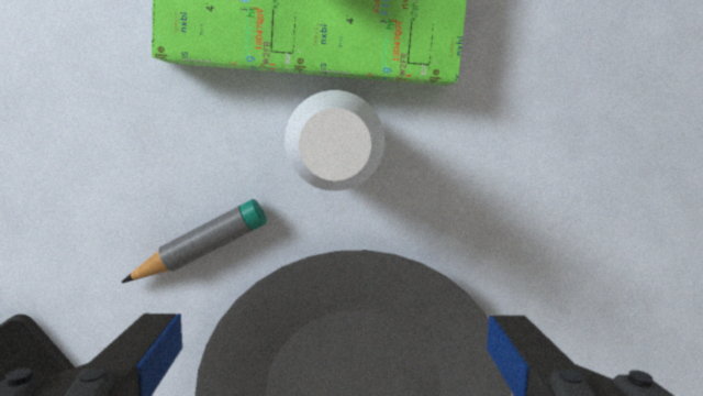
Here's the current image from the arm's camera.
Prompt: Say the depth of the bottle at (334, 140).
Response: It's 20.1 centimetres away.

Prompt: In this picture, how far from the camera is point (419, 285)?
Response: Looks like 32.2 centimetres.

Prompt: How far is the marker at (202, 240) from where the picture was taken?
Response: That's 30.8 centimetres.

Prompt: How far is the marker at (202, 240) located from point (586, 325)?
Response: The distance is about 27.0 centimetres.

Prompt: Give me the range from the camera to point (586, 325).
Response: That's 34.5 centimetres.

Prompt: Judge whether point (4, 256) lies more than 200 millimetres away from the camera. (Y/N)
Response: Y

